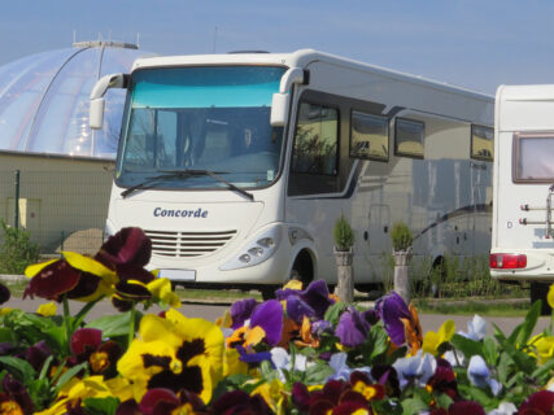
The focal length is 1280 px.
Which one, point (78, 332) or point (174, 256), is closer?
point (78, 332)

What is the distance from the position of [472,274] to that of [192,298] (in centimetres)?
412

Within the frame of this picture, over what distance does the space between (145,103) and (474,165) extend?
6.03 m

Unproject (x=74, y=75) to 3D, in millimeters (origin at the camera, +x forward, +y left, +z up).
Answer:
(57111, 9020, 5870)

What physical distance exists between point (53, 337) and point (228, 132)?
12396mm

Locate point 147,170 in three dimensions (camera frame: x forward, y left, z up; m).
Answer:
(15.26, 1.55, 0.44)

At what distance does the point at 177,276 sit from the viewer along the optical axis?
15050mm

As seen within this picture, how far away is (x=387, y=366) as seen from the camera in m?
2.38

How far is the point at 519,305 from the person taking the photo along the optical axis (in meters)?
17.4

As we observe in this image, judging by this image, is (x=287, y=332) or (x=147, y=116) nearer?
(x=287, y=332)

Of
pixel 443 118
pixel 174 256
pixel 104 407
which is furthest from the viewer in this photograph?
pixel 443 118

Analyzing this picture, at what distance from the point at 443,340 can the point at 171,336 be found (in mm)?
745

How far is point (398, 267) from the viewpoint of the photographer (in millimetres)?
14746

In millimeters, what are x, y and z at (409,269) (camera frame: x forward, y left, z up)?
(15128, -1566, -729)

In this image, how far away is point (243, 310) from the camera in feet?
9.54

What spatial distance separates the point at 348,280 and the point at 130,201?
2.81 m

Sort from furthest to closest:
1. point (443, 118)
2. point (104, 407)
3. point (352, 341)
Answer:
point (443, 118) > point (352, 341) > point (104, 407)

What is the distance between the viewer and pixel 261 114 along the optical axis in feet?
48.4

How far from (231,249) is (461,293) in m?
4.35

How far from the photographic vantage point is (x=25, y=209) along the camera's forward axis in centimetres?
2853

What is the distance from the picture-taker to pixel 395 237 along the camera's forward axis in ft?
49.7

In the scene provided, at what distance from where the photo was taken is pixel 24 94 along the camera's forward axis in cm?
5516
